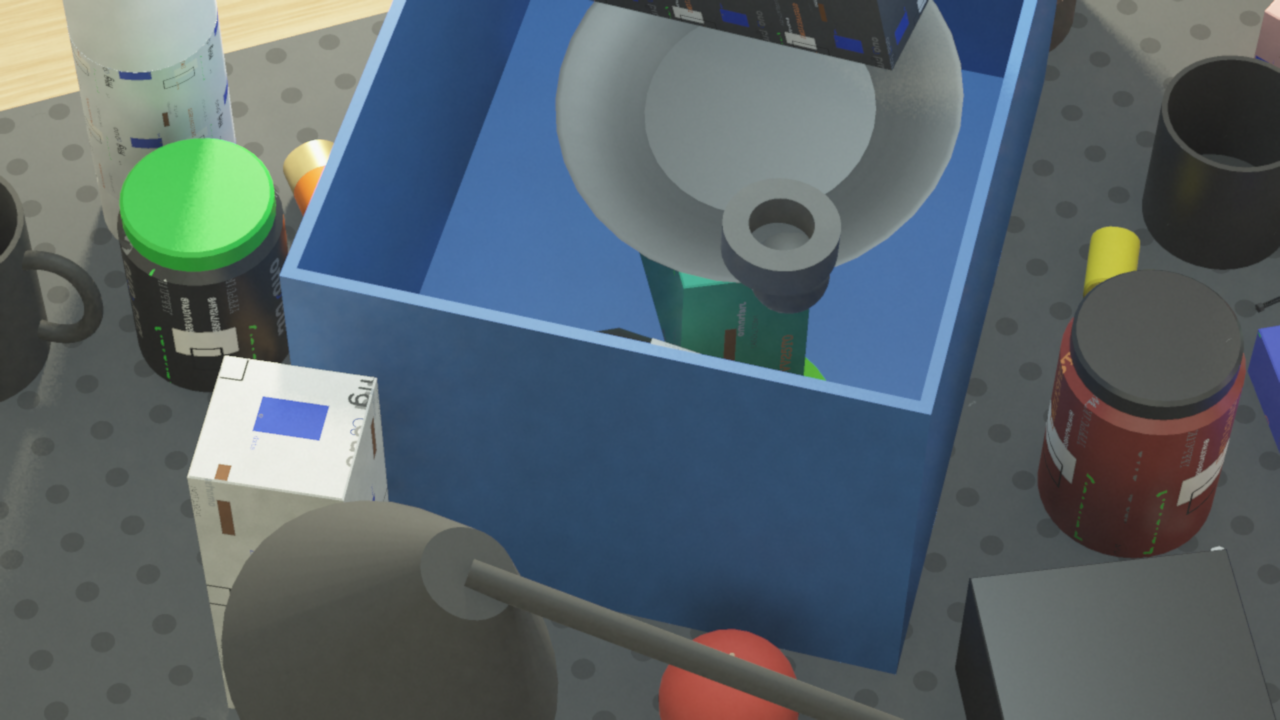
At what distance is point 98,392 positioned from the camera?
5.709 feet

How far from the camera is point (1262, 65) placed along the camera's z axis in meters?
1.772

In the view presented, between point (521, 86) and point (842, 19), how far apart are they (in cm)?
28.4

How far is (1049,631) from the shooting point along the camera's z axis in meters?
1.560

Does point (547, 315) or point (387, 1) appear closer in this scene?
point (547, 315)

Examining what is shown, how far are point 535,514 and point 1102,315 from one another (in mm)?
289

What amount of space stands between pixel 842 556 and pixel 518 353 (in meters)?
0.189

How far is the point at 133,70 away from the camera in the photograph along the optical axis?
1672mm

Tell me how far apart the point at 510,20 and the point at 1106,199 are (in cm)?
34.4

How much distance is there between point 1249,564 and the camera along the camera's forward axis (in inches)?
66.22

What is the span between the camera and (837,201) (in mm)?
1673

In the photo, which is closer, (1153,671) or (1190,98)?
(1153,671)

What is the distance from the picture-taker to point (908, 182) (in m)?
1.665

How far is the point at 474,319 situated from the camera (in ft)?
4.909

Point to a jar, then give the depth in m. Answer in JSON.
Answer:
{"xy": [203, 260], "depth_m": 1.650}

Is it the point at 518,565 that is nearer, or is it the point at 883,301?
the point at 518,565

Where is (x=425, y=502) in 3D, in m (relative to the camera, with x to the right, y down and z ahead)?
(-0.105, 0.069, 1.628)

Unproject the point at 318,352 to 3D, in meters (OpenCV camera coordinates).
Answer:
(-0.149, -0.003, 1.549)
